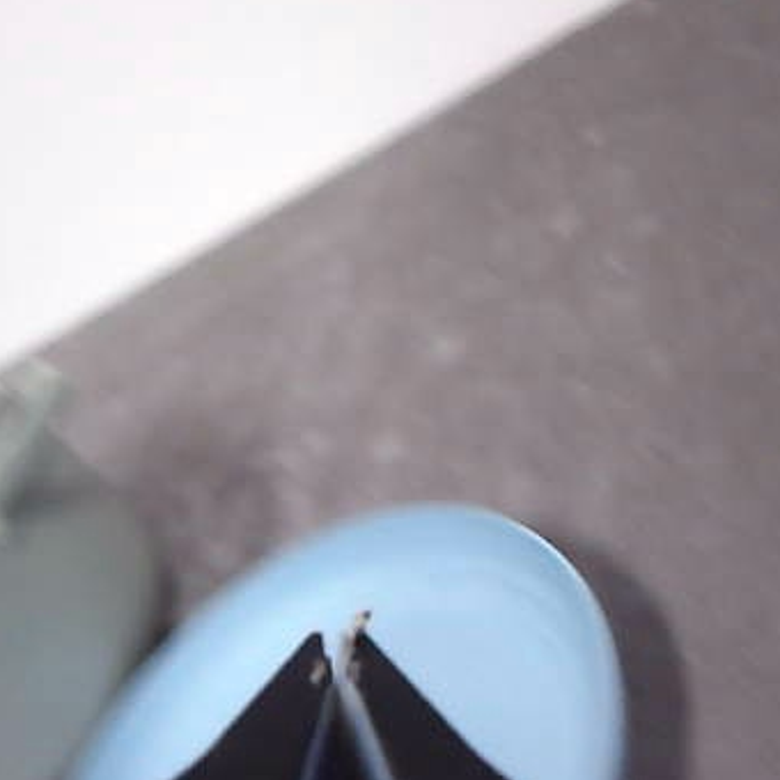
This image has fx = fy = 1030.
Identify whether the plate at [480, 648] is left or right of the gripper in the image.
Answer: right
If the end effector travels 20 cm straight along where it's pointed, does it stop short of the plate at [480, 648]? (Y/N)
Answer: N
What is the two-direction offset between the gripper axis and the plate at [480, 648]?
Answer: 4.4 cm to the right / 9.6 cm down
